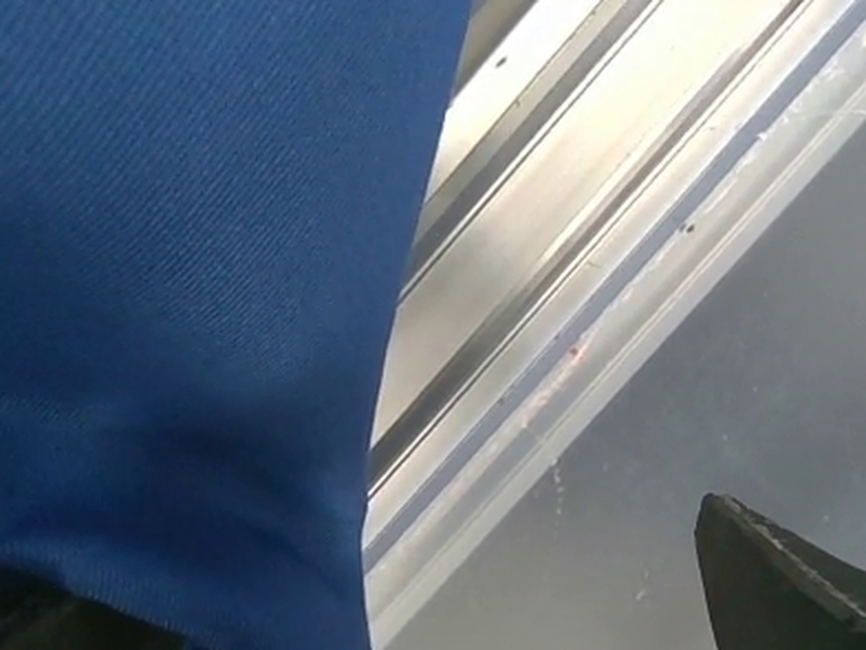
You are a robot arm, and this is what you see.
what sideways move puts the gripper in line with the royal-blue cloth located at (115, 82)? Measure in mm. 29mm to the left.
Report the depth value at the royal-blue cloth. Measure in mm. 83mm.
